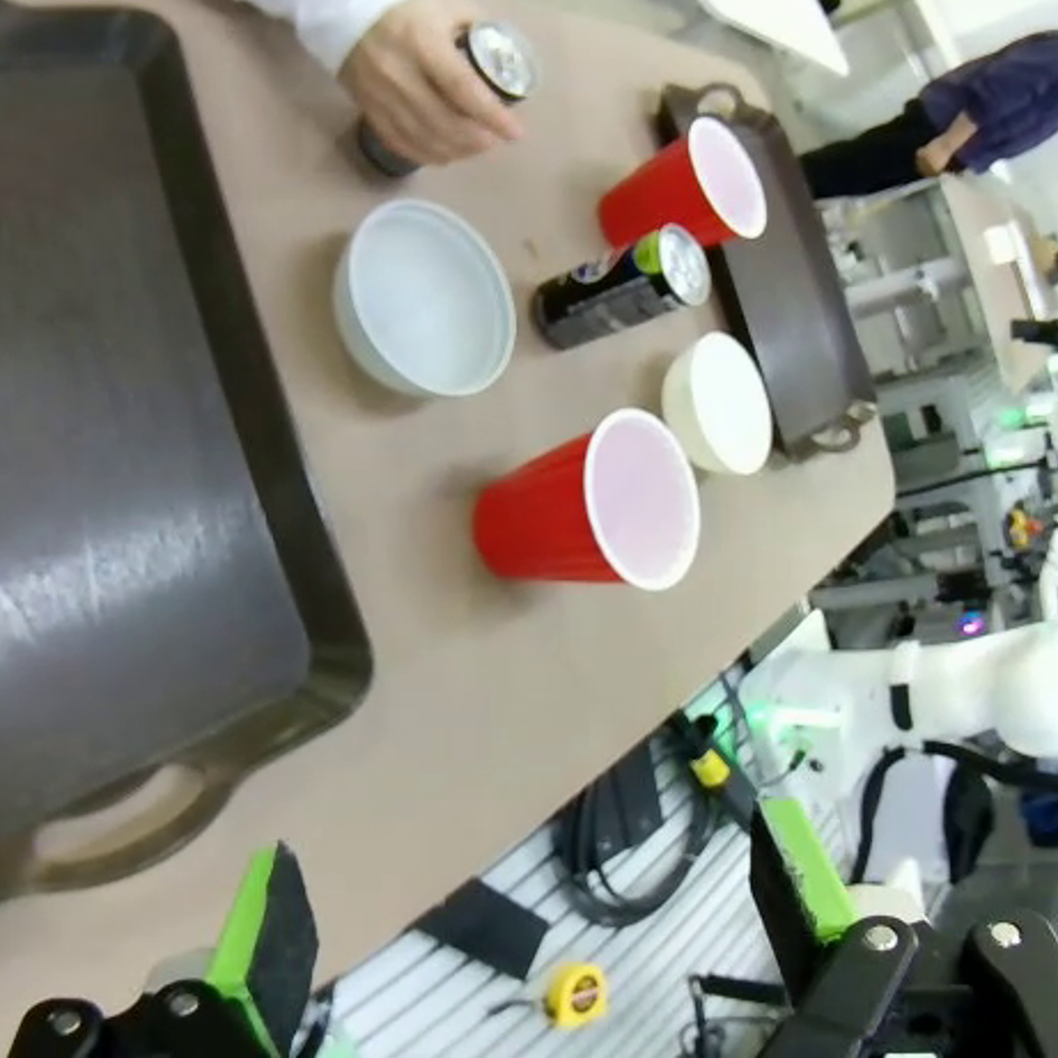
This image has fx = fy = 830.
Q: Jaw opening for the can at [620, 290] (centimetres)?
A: approx. 4.7 centimetres
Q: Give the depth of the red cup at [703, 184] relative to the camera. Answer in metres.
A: approx. 0.552 metres
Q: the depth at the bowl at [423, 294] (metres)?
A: approx. 0.477 metres
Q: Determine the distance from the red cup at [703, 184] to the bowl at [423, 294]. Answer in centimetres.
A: approx. 23.3 centimetres
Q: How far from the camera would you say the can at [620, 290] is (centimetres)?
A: approx. 49.9 centimetres
